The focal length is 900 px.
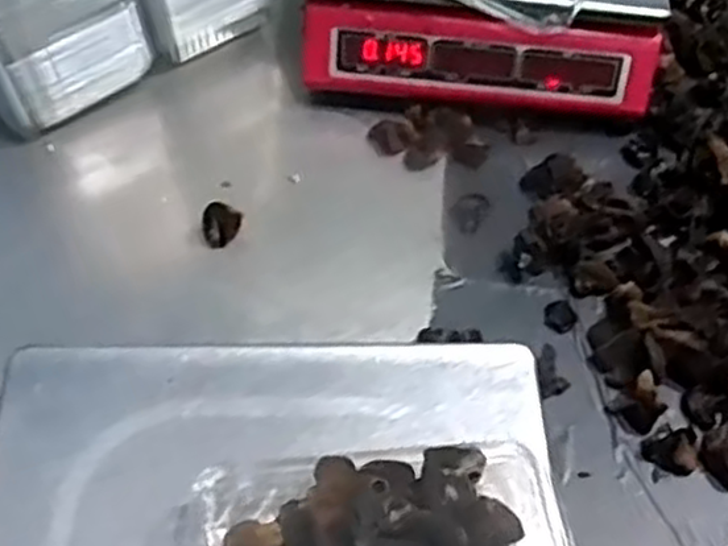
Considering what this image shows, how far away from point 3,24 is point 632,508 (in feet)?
1.795

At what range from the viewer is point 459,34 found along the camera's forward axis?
0.738 m

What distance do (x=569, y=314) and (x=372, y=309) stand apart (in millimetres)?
147

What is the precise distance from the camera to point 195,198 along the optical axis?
0.731 meters

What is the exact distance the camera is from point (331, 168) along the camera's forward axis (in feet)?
2.451

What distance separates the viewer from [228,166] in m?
0.750

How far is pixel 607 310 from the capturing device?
0.668m

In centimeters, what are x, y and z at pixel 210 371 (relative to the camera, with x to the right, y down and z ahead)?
(-8.5, 5.5, 50.6)

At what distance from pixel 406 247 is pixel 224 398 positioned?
0.816 ft

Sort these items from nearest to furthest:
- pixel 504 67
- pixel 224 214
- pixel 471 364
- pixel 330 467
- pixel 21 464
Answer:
pixel 330 467, pixel 21 464, pixel 471 364, pixel 224 214, pixel 504 67

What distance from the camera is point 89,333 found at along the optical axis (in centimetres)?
62.7

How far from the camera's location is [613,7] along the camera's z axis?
706 millimetres

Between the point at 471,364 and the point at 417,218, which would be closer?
the point at 471,364

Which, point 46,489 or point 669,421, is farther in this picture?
point 669,421

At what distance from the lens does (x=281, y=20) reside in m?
0.864

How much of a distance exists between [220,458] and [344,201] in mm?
301

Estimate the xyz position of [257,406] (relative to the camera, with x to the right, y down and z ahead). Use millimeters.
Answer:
(-58, 73, 495)

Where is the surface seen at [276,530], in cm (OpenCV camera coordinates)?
(-4.1, 12.2, 42.7)

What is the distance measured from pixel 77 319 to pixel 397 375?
0.845 ft

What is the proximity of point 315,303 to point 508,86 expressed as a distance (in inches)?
10.03

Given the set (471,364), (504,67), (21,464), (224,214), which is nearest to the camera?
(21,464)

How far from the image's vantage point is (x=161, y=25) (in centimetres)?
76.5

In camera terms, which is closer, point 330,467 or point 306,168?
point 330,467
